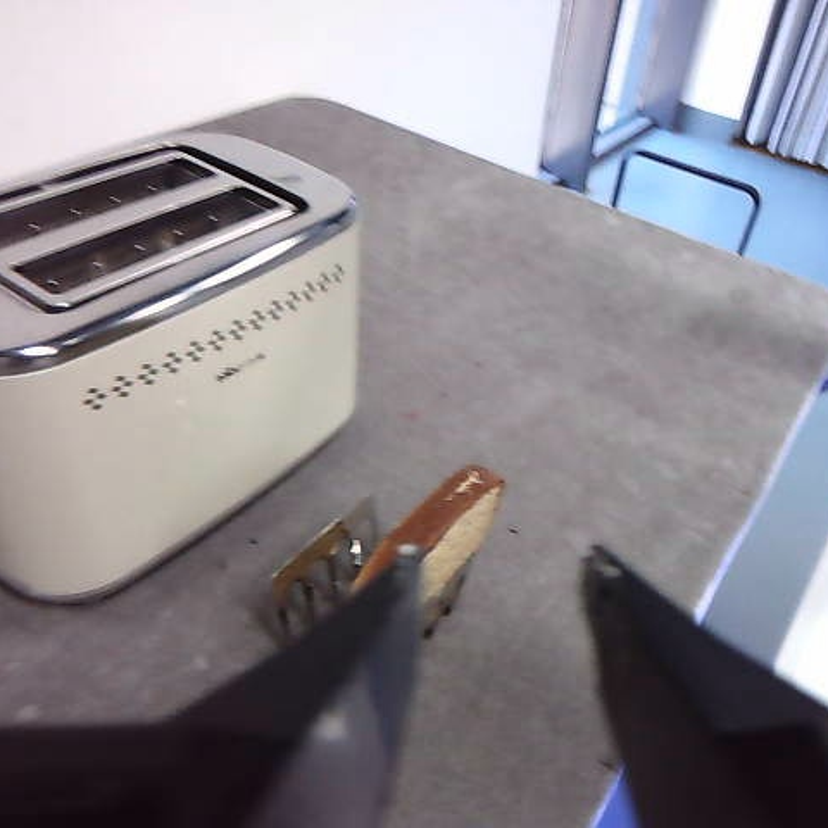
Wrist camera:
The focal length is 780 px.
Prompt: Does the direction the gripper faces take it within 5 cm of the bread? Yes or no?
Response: No

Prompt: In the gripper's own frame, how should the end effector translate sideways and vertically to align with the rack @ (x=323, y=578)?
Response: 11.0 cm left, then 18.3 cm down

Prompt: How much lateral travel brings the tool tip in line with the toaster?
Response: 16.6 cm left

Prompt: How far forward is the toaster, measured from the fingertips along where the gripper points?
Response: 24.9 cm

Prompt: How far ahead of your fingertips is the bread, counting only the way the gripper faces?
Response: 19.1 cm

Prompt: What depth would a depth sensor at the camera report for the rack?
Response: 46.6 cm

